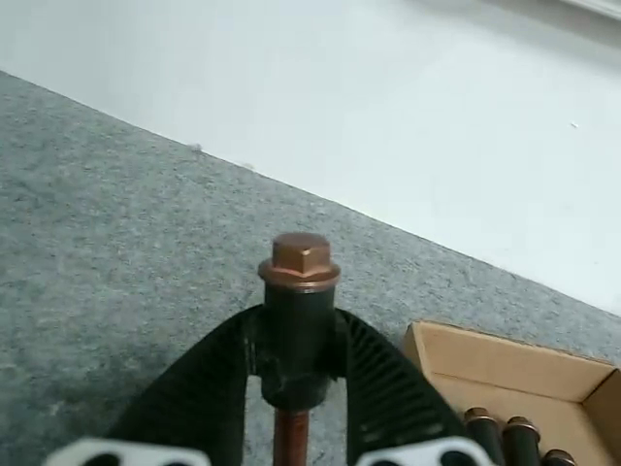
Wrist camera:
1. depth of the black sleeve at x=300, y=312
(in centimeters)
11.1
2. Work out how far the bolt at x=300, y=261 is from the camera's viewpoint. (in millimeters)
111
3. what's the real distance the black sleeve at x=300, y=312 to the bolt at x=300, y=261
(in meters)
0.013
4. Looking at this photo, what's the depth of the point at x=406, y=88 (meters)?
0.408
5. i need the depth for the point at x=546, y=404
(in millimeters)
306
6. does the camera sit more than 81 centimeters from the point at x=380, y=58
No.
